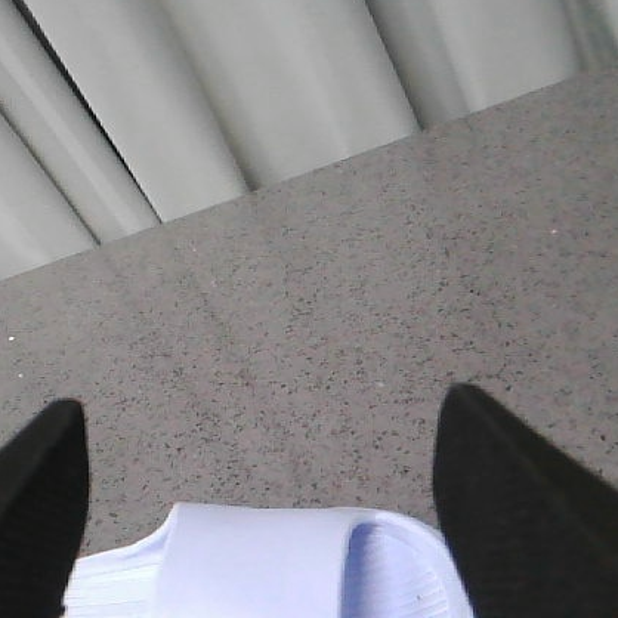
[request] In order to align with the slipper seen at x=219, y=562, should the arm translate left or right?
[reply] Left
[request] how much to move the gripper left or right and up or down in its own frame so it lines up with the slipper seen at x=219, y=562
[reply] 1 inch to the left / 6 inches down
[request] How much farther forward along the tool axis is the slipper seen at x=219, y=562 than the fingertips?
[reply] 5 inches
